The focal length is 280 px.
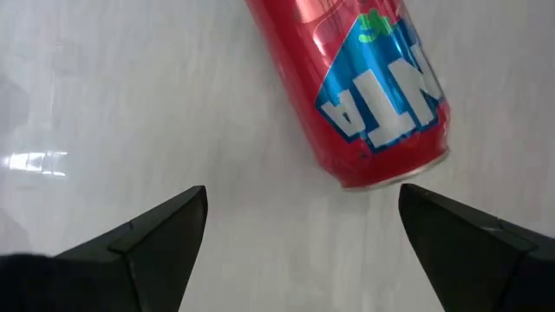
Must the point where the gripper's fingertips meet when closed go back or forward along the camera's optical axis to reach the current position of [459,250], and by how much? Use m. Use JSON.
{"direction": "back", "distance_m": 0.033}

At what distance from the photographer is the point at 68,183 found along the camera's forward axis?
6.85 inches

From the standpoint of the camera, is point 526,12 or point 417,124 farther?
point 526,12

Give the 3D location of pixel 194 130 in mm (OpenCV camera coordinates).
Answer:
(-51, -16, 174)

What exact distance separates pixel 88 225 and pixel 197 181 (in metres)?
0.074

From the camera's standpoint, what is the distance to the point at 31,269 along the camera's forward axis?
0.127 ft

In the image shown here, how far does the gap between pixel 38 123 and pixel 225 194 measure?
125 mm

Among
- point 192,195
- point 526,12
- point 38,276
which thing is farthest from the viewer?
point 526,12

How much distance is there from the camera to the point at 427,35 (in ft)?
0.568

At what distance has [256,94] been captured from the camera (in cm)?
17.4

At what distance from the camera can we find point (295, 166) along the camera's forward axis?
0.175 m

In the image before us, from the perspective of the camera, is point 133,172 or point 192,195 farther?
point 133,172

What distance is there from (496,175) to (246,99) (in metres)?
0.164

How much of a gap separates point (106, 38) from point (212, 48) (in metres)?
0.067

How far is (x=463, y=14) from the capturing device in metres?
0.173

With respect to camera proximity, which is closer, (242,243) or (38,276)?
(38,276)

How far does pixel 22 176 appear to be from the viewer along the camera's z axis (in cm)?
17.4

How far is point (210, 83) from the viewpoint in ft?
0.569

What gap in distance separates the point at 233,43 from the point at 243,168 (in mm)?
77

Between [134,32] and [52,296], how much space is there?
0.564 ft

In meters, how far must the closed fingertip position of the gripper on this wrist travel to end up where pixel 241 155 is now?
0.075

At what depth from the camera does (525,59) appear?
17.4 centimetres

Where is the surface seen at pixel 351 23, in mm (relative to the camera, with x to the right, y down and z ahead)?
(29, -51, 107)

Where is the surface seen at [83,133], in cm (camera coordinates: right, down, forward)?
(-12.0, -1.4, 17.3)

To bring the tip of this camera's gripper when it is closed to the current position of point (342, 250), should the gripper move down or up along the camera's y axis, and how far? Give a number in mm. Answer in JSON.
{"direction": "down", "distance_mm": 41}

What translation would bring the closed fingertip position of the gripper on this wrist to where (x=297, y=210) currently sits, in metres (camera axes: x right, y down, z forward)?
(0.003, 0.015, 0.066)

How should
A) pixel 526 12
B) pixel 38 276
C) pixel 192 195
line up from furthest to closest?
pixel 526 12 → pixel 192 195 → pixel 38 276
